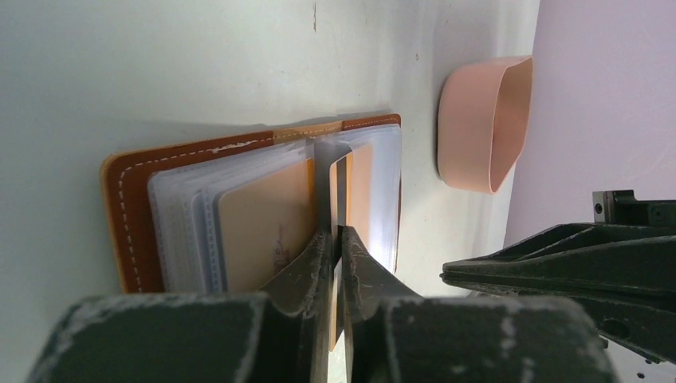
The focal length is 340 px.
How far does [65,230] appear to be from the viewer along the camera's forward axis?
3.07 inches

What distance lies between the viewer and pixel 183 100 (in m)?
0.10

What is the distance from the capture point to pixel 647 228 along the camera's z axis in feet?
0.50

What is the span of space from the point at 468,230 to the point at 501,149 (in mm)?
105

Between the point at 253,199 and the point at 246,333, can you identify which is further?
the point at 253,199

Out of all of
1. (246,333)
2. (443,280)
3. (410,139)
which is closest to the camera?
(246,333)

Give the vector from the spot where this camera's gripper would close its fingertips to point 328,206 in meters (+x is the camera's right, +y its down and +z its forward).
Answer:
(-0.003, -0.012, -0.010)

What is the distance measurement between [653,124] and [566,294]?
2.098 feet

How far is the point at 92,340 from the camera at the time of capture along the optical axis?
0.03m

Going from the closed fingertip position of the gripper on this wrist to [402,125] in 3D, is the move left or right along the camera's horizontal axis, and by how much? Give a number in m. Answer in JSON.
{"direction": "right", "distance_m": 0.042}

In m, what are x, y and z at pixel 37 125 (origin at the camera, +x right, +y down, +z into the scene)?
(-0.063, -0.014, 0.071)

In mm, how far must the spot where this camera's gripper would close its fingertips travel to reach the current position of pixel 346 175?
26

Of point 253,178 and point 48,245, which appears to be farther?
point 253,178

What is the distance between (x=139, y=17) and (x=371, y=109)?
4.69 inches

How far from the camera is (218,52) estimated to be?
0.10m

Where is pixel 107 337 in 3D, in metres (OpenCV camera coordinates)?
(-0.021, 0.013, 0.031)

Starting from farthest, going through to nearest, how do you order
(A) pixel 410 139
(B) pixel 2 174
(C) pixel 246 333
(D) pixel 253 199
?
(A) pixel 410 139, (D) pixel 253 199, (B) pixel 2 174, (C) pixel 246 333

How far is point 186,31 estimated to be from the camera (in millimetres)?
94

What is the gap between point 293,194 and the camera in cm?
12.5

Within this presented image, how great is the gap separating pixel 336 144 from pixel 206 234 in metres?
0.07

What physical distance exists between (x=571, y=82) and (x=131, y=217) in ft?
2.56

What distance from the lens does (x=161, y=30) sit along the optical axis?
8.9 cm

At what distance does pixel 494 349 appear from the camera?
0.099 ft

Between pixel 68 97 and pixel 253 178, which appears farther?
pixel 253 178

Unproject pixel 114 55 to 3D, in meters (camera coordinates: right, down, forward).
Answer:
(-0.054, -0.033, 0.081)

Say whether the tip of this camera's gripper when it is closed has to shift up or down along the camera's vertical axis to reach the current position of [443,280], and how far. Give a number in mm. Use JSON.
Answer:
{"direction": "down", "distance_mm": 33}
